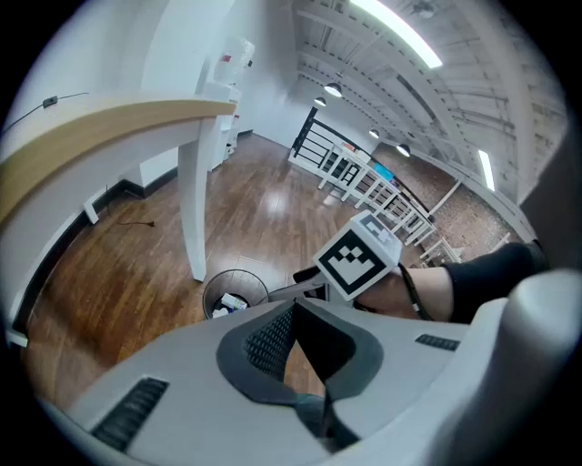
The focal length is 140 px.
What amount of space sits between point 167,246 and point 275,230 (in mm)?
760

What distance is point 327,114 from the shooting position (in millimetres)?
4208

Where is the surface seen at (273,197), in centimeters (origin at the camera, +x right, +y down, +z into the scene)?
(-21.5, -35.0, 145.2)

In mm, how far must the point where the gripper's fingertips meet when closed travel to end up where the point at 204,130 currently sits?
296

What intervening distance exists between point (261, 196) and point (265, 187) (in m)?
0.198

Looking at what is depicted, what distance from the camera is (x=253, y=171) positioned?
1.652 meters

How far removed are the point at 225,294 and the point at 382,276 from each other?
68.9 cm

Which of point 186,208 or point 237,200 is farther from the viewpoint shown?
point 237,200

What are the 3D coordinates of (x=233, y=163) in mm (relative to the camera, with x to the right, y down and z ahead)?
(-761, -840, 1567)

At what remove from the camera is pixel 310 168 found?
271.5cm

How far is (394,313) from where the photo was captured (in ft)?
0.431

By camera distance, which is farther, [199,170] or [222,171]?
[222,171]

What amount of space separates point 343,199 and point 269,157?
60.75 inches

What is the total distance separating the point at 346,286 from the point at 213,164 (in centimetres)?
158.6

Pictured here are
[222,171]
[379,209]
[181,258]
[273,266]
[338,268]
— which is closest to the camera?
[338,268]

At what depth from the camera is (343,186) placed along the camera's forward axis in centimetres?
287.3

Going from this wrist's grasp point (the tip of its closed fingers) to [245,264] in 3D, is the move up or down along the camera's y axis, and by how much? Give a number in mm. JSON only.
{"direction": "down", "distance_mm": 161}

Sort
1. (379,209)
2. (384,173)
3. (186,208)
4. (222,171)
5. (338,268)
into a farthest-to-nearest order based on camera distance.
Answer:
(379,209) → (384,173) → (222,171) → (186,208) → (338,268)

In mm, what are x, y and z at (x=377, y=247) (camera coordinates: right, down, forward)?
(78, 16, 115)

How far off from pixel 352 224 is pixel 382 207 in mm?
2994

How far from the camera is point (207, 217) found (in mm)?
890

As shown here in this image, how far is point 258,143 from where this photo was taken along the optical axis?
8.716 feet

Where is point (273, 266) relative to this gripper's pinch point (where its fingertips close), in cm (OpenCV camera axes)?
(-14.0, 19.2, 77.9)

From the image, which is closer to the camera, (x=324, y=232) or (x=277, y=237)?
(x=277, y=237)

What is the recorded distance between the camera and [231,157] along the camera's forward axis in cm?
167.5

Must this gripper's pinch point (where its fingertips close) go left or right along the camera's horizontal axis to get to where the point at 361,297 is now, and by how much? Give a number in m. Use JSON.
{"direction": "right", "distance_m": 0.073}

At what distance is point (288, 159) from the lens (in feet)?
8.805
